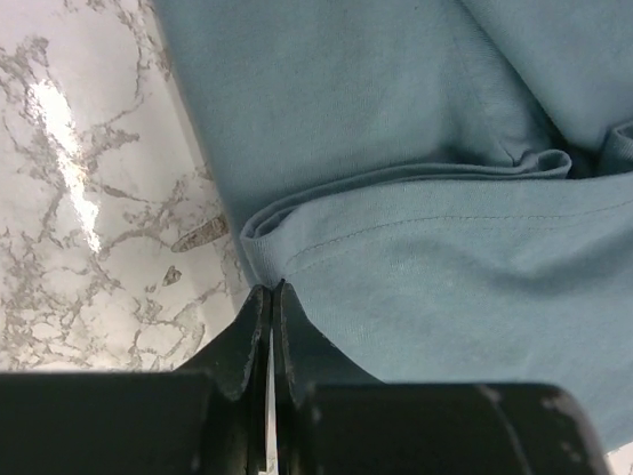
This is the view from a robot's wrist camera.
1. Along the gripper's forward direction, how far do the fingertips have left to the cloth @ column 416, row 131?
4.9 centimeters forward.
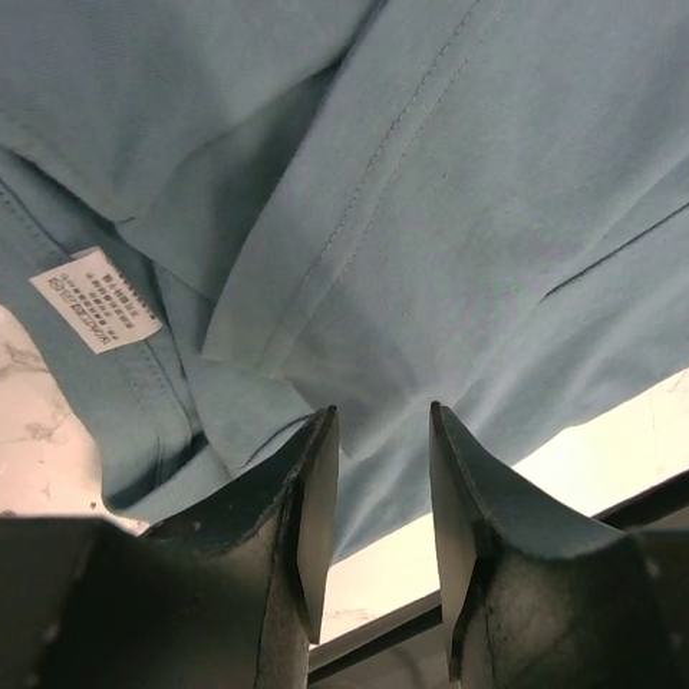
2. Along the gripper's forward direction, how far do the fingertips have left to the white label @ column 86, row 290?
1.5 centimeters forward.
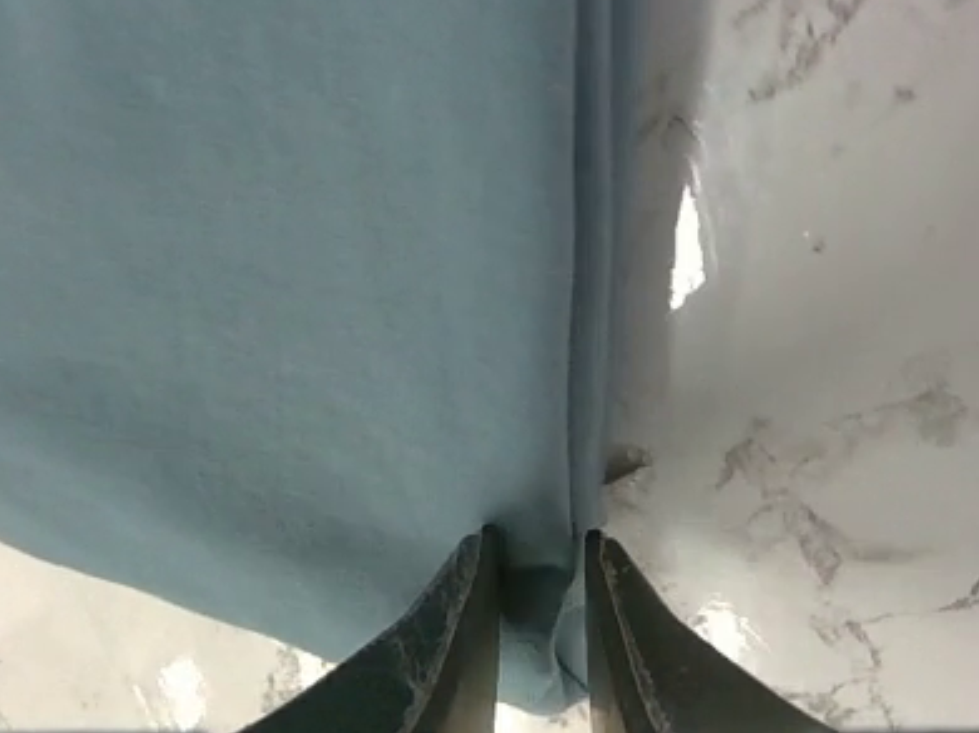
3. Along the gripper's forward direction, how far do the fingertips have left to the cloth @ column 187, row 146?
4.6 centimeters forward.
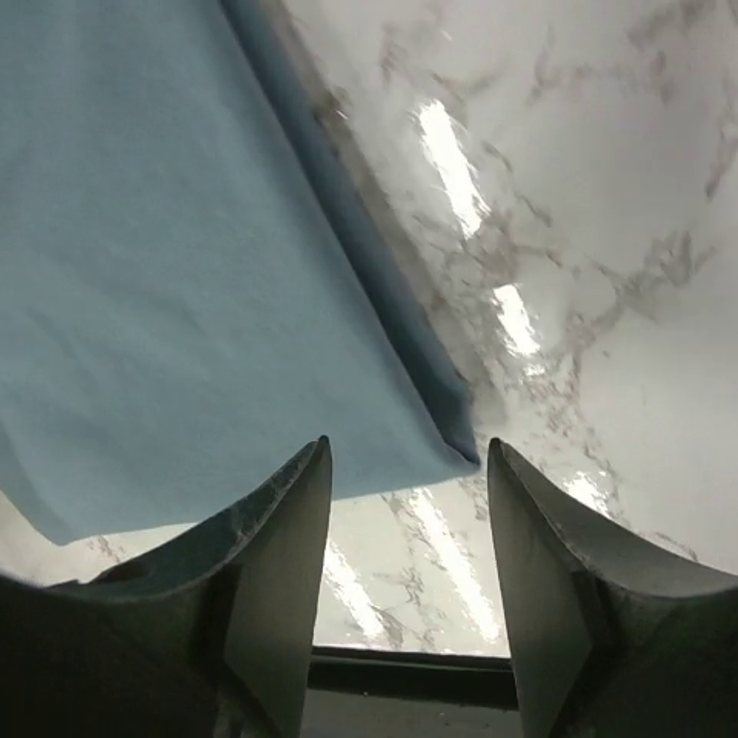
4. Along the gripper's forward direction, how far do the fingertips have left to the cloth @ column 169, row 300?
6.2 centimeters forward.
